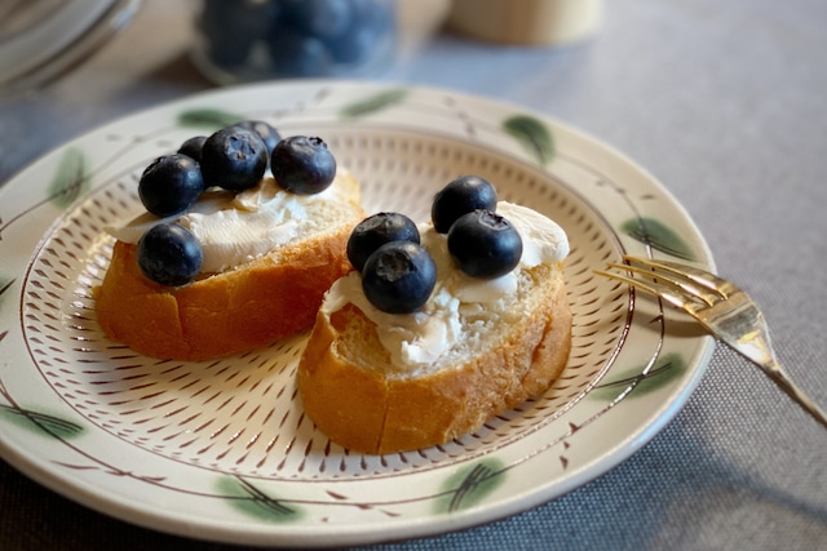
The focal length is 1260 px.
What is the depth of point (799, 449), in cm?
29.0
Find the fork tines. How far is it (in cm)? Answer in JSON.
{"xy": [672, 281], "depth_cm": 30.6}
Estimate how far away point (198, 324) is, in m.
0.311
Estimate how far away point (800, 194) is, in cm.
39.5
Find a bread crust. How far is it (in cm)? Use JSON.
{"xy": [436, 394], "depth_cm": 28.1}
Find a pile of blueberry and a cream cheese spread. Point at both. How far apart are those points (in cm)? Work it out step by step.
Pile of blueberry: pixel (220, 172), depth ≈ 31.1 cm
Cream cheese spread: pixel (451, 292), depth ≈ 28.8 cm
Gap across the image ≈ 6.3 cm
Depth gap = 31.1 − 28.8 = 2.3 cm
Straight-line distance = √(gap across the image² + depth gap²) = √(6.3² + 2.3²) = 6.7 cm
